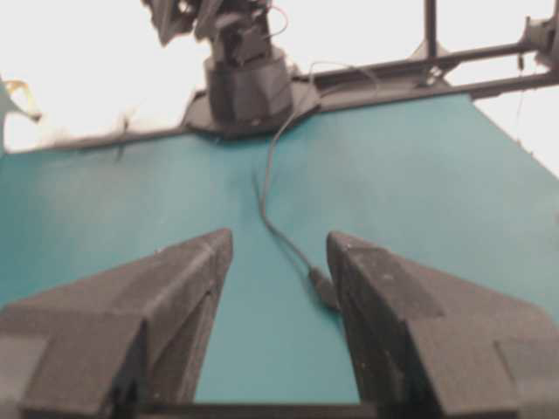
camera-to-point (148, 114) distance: 0.896 m.
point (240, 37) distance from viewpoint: 0.760 m.
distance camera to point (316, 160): 0.716 m.
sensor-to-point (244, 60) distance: 0.781 m.
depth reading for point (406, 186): 0.633 m.
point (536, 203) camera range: 0.572 m.
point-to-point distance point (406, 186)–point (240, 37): 0.313 m.
